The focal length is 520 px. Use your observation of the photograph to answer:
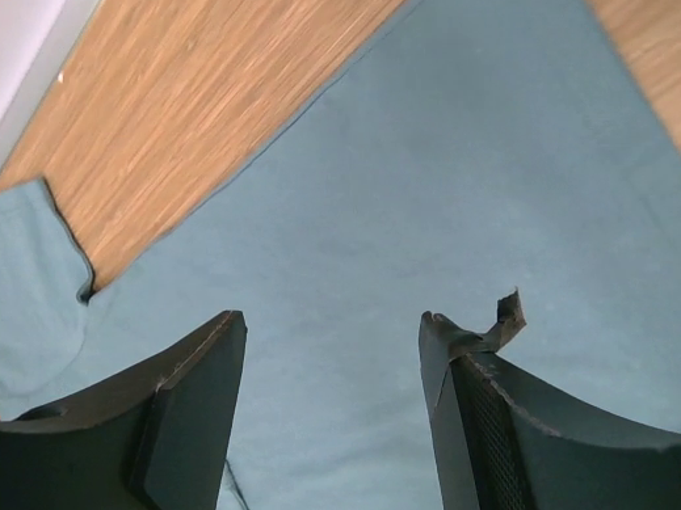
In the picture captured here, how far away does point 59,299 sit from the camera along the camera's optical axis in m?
0.440

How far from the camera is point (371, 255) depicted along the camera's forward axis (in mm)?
308

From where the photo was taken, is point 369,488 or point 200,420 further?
point 369,488

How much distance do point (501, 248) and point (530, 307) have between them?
0.036 meters

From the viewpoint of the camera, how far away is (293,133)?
0.307 metres

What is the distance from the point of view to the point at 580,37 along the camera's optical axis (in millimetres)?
234

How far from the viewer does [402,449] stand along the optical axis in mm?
339

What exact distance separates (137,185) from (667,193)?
328 mm

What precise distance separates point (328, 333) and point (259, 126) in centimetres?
13.9

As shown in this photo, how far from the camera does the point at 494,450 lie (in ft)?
0.271

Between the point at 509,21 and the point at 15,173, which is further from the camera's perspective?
the point at 15,173

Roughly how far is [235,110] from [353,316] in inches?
5.85

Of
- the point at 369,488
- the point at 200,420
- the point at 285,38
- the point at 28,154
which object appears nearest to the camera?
the point at 200,420

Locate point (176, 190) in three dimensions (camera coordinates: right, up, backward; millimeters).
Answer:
(-114, 45, -357)

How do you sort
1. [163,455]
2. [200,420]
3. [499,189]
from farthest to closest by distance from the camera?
[499,189] → [200,420] → [163,455]

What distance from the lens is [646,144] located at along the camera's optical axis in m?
0.235

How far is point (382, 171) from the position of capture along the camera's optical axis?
0.955 feet

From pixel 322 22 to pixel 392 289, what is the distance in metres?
0.156

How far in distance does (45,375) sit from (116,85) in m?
0.294

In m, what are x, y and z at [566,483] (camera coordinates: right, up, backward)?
(0.025, -0.025, -0.057)

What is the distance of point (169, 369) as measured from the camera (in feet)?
0.307

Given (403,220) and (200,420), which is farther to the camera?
(403,220)

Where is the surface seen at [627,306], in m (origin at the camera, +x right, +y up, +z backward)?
(0.145, -0.026, -0.258)
